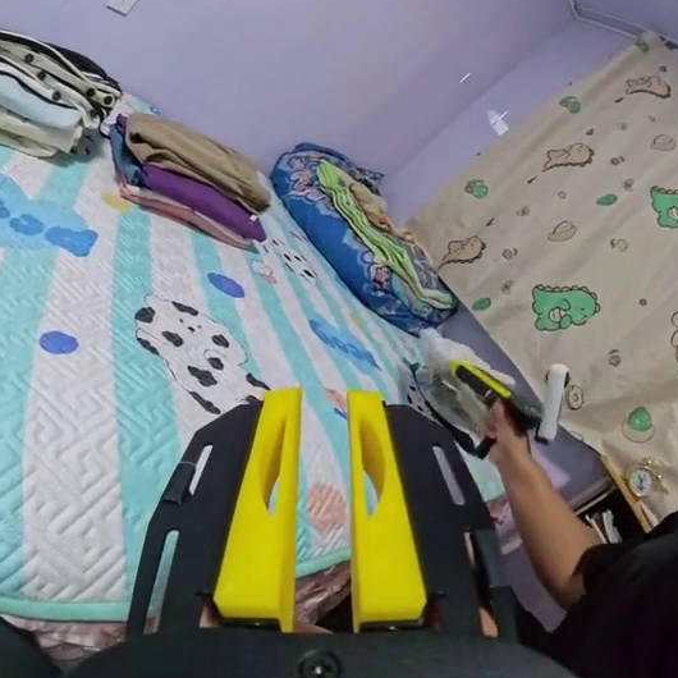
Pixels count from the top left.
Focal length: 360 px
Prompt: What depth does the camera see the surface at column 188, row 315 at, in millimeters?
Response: About 559 mm from the camera.

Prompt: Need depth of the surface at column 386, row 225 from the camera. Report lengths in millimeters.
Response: It's about 1662 mm away.

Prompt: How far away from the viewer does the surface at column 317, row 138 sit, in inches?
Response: Somewhere near 79.6 in.

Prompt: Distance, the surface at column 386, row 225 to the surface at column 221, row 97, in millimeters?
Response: Somewhere around 1112 mm.

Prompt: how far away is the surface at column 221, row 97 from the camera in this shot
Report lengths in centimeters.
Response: Its depth is about 162.3 cm.

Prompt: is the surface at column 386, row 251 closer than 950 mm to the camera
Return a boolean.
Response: false

